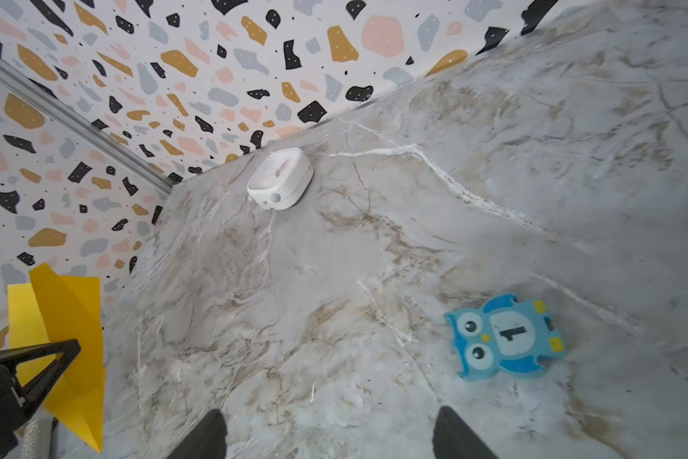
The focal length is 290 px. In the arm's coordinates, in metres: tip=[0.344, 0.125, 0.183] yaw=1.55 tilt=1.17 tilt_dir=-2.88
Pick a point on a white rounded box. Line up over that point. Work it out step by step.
White rounded box: pixel (282, 177)
Where the gripper would land: (453, 450)
Gap right in the image: about -0.145 m
Gap up in the image: about 0.310 m
Image right, in the arm's axes = (cos(yaw), sin(yaw)) = (cos(1.55), sin(1.55)) = (0.021, 1.000)
Image up, in the arm's axes = (-sin(yaw), cos(yaw)) = (-1.000, 0.021)
Move = gap right * image right + gap up * image up = -0.145 * (0.021, 1.000) + 0.310 * (-1.000, 0.021) = (-0.313, -0.138) m
Target = tip + move = (0.344, 0.125) + (-0.313, -0.138) = (0.031, -0.013) m
Distance to move = sqrt((-0.313)^2 + (-0.138)^2) = 0.342 m
Already lined up (within 0.02 m)? 0.342 >= 0.02, so no
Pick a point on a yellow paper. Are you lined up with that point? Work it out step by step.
Yellow paper: pixel (52, 306)
Where the gripper would land: (453, 450)
Gap right in the image: about -0.383 m
Gap up in the image: about 0.140 m
Image right, in the arm's axes = (cos(yaw), sin(yaw)) = (cos(1.55), sin(1.55)) = (0.021, 1.000)
Image up, in the arm's axes = (-sin(yaw), cos(yaw)) = (-1.000, 0.021)
Move = gap right * image right + gap up * image up = -0.383 * (0.021, 1.000) + 0.140 * (-1.000, 0.021) = (-0.148, -0.380) m
Target = tip + move = (0.344, 0.125) + (-0.148, -0.380) = (0.196, -0.255) m
Distance to move = sqrt((-0.148)^2 + (-0.380)^2) = 0.408 m
Lined up (within 0.02 m)? 0.408 >= 0.02, so no
